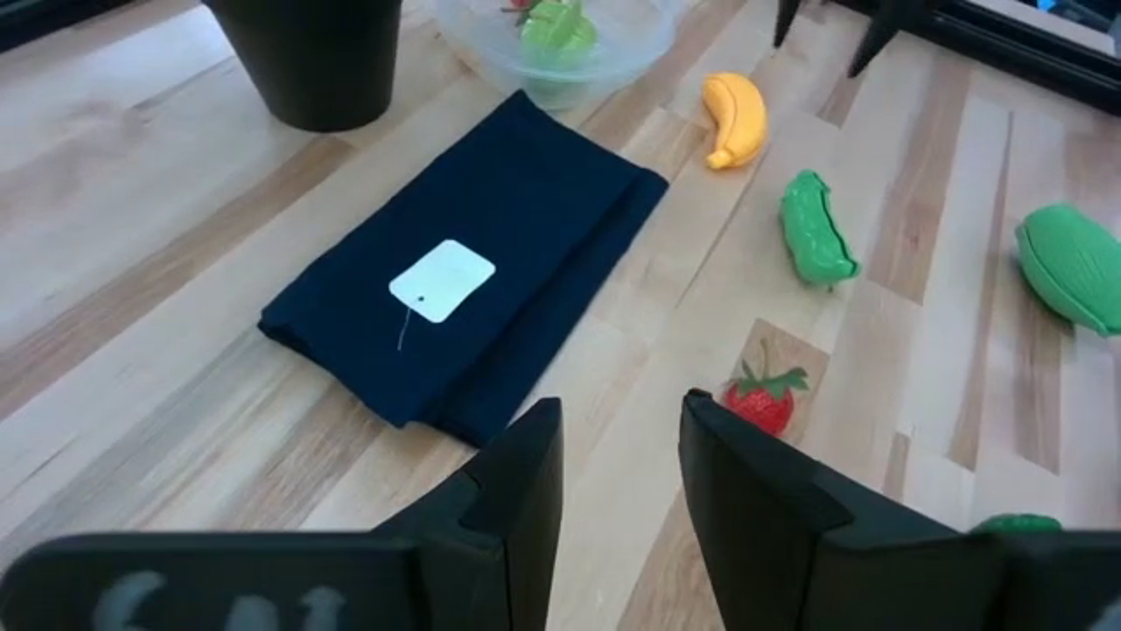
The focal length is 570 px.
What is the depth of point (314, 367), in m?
0.273
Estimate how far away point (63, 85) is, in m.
0.352
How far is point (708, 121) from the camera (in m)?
0.433
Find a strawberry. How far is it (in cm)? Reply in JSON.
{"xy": [757, 397], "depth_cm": 26.8}
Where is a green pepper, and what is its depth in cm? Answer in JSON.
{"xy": [827, 265], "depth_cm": 32.7}
